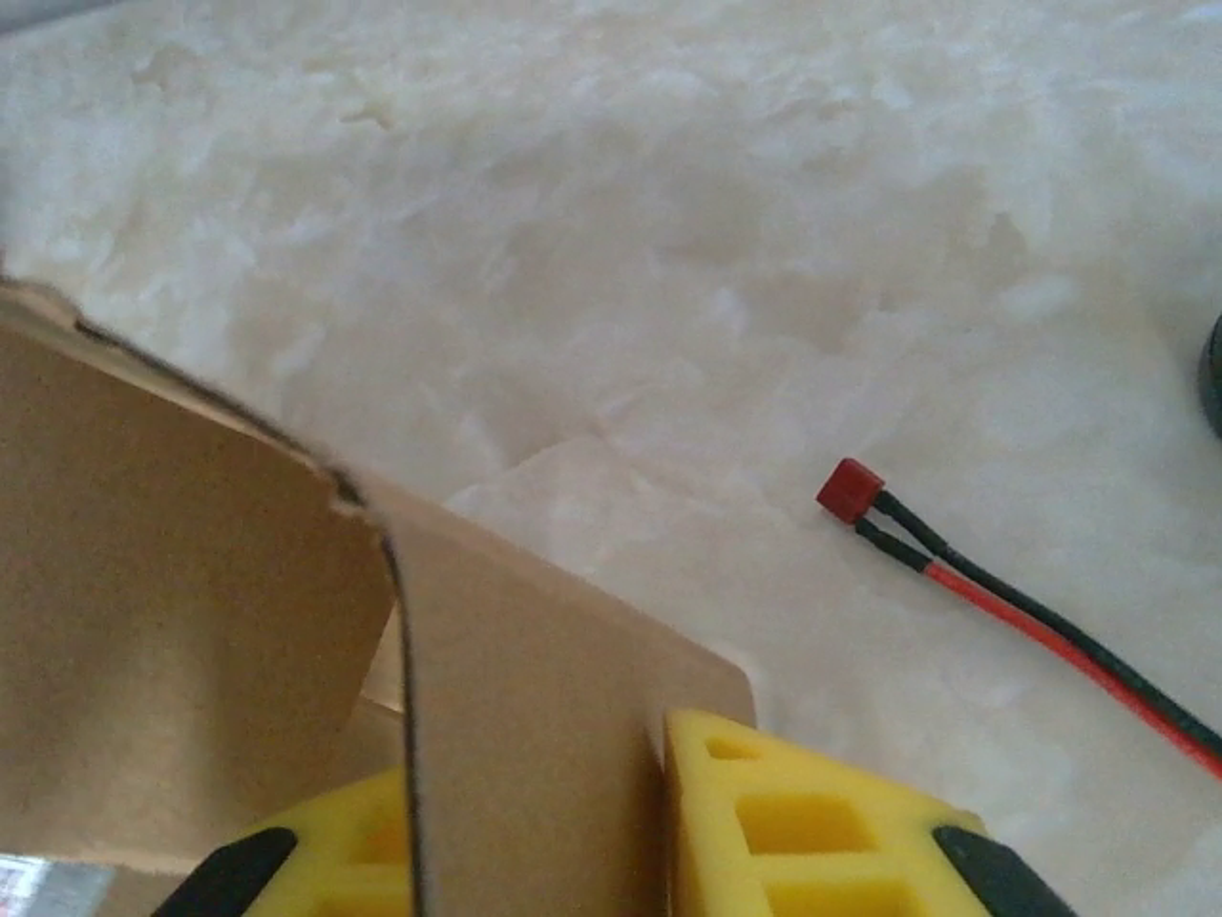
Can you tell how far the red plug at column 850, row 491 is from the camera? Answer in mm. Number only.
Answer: 183
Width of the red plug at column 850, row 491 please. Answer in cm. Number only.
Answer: 1.1
